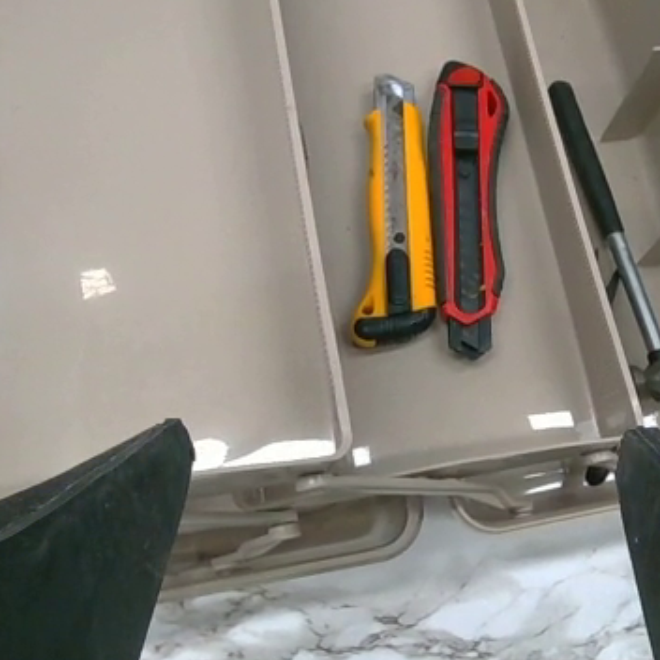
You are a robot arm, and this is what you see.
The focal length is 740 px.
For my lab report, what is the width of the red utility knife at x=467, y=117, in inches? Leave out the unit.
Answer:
1.2
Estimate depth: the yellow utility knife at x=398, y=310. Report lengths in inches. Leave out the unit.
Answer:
13.1
